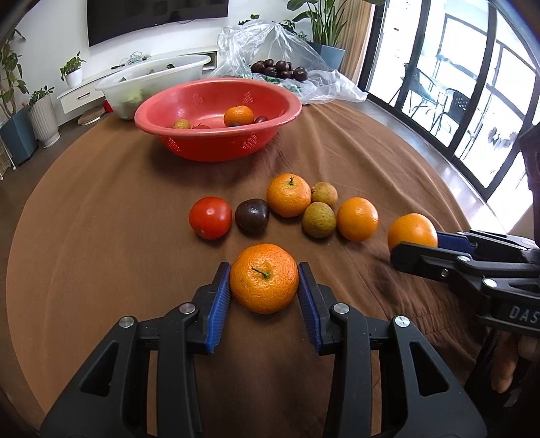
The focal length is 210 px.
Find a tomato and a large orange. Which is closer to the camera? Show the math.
Tomato: pixel (211, 215), depth ~ 14.6 cm
Large orange: pixel (263, 282), depth ~ 10.0 cm
Comparison: 10.0 < 14.6
Answer: large orange
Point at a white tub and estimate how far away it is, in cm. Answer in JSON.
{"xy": [126, 89], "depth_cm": 22.7}
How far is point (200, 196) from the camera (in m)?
0.19
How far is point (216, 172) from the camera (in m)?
0.21
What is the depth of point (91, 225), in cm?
15.5
